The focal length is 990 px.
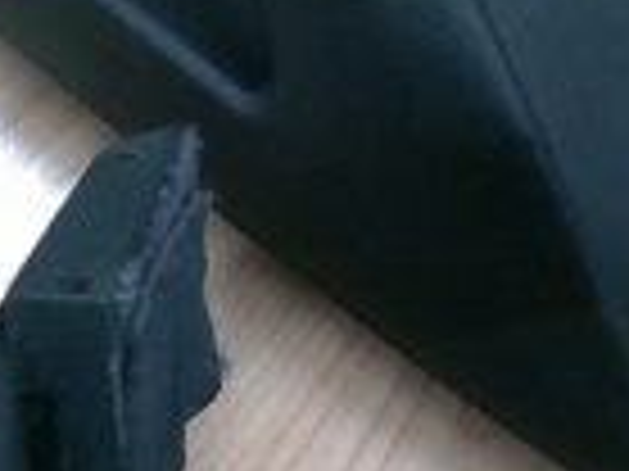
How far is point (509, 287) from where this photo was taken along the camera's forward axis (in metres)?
0.123

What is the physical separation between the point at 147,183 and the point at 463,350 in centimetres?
5.8

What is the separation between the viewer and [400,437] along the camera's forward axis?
0.468ft

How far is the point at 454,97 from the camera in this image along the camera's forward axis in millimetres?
111

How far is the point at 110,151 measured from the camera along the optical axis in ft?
0.312

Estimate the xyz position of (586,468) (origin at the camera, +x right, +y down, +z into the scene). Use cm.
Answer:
(3.8, 3.2, 13.7)

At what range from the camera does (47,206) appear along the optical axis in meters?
0.138

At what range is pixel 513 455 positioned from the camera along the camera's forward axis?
0.482 ft

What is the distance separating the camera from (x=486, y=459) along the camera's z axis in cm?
14.5

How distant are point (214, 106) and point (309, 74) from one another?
14 mm

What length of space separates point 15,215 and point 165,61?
0.032 m

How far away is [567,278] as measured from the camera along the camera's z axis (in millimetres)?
108

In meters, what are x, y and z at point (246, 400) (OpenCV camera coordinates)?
(-0.009, 0.023, 0.138)

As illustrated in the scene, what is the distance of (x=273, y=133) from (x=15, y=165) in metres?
0.041

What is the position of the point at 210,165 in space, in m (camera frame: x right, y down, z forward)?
(-0.013, -0.009, 0.125)

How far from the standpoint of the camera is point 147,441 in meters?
0.080

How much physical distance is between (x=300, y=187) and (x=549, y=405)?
44 millimetres

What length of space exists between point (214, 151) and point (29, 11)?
0.032 meters
